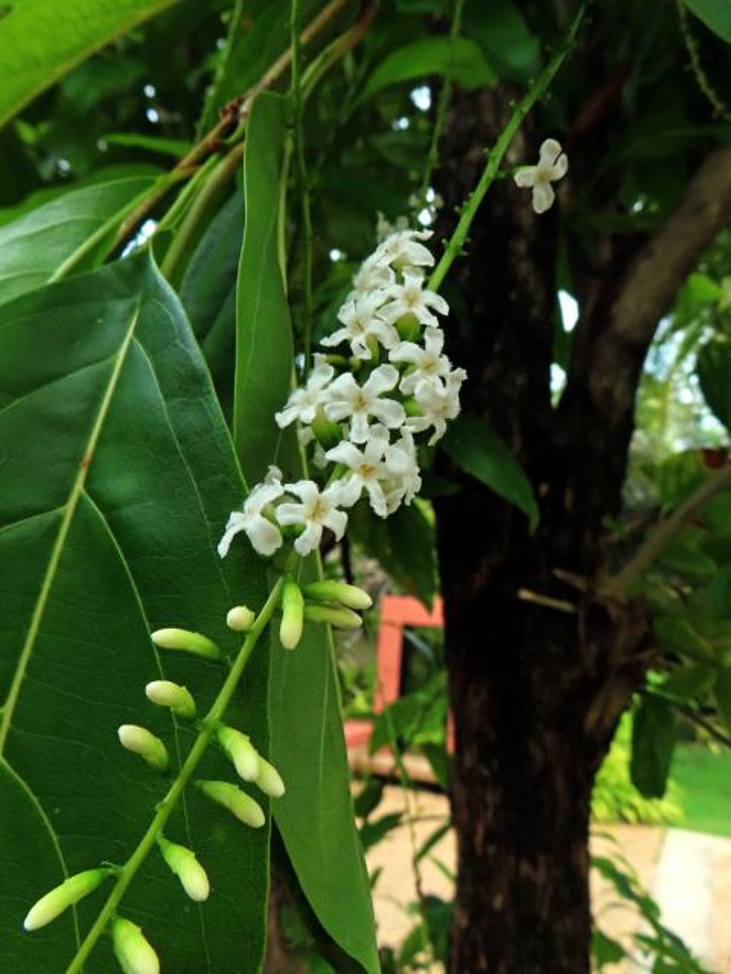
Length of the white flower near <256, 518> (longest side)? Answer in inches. About 0.7 in
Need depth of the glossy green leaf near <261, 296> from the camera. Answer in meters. About 0.272 m
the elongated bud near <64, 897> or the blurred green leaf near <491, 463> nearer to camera The elongated bud
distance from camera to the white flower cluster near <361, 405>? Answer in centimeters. About 26.0 cm
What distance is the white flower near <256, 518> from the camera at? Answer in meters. About 0.252 m
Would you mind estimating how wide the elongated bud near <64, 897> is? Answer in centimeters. About 0.4 cm
